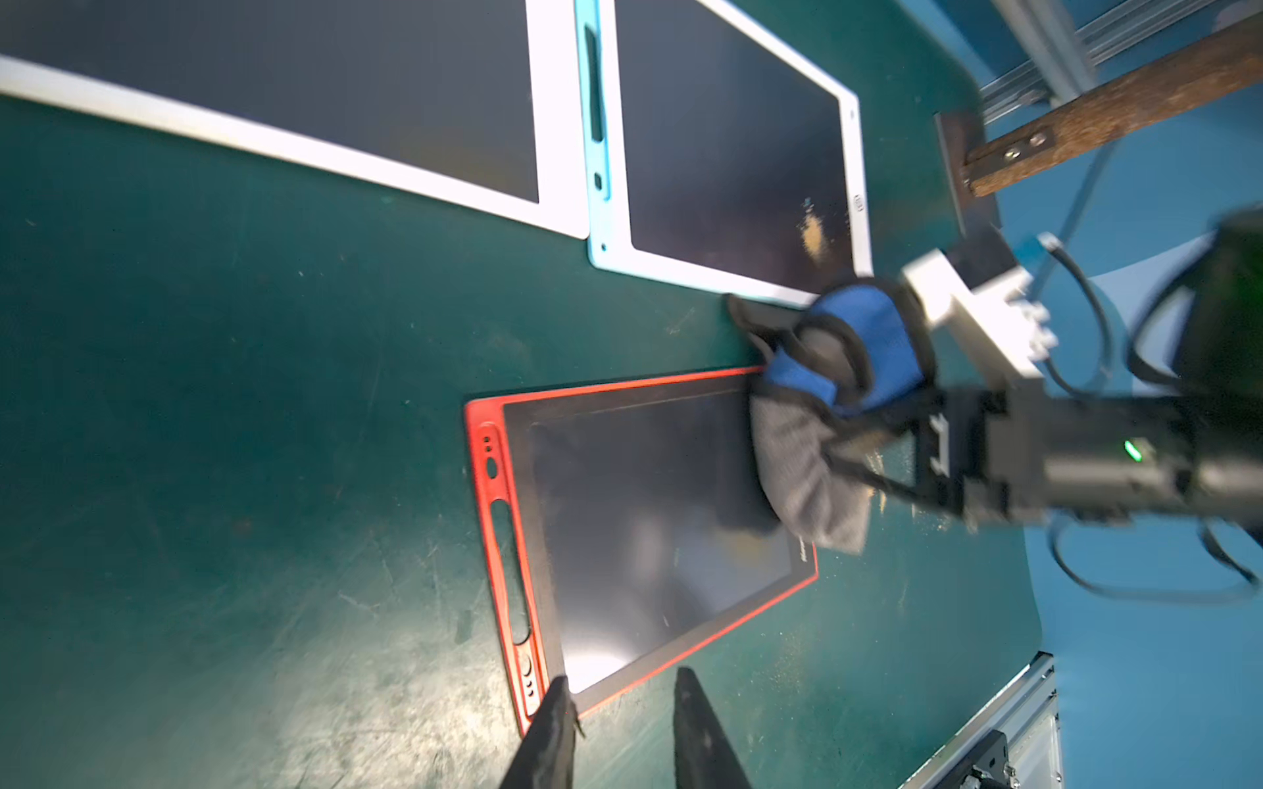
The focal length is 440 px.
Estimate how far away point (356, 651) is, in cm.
15.9
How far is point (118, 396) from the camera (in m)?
0.131
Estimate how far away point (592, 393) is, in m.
0.218
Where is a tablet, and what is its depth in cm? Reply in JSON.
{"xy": [655, 549], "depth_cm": 23.3}
